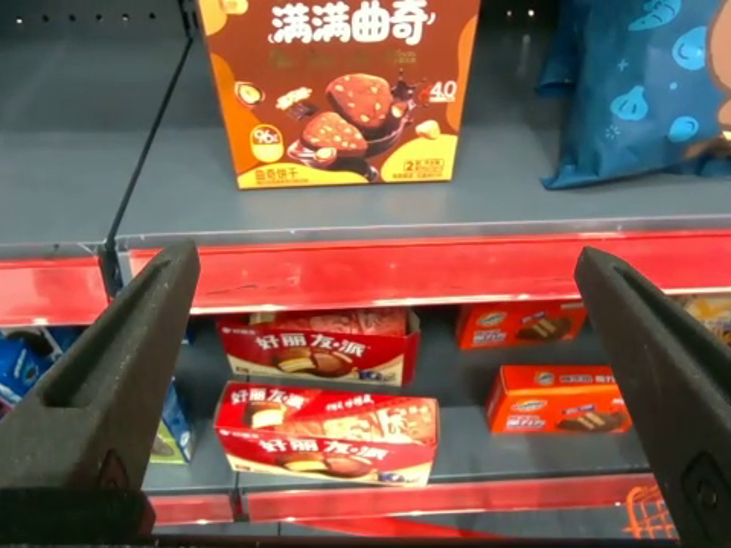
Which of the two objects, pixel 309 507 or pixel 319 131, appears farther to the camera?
pixel 309 507

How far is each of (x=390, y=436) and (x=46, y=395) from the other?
49.8cm

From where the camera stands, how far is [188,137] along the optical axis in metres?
0.348

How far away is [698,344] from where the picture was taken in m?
0.089

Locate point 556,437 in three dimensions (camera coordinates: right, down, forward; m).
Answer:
(0.246, 0.211, 0.645)

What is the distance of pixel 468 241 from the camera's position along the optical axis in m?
0.296

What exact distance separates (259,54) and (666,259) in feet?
0.864

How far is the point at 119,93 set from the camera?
390 millimetres

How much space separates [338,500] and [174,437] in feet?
0.696

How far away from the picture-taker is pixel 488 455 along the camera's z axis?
2.070ft

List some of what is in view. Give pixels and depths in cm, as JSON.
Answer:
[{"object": "brown biscuit box", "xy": [340, 89], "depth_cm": 26.5}]

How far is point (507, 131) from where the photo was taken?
35.8 centimetres

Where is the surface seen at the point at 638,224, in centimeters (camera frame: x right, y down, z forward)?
(16.2, -2.9, 29.7)

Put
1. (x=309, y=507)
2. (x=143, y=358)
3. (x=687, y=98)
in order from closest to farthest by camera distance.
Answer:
1. (x=143, y=358)
2. (x=687, y=98)
3. (x=309, y=507)

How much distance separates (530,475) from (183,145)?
21.50 inches

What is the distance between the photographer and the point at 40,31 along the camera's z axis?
46.4 centimetres

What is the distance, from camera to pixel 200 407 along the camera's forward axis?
2.170 feet

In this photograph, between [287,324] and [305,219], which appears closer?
[305,219]
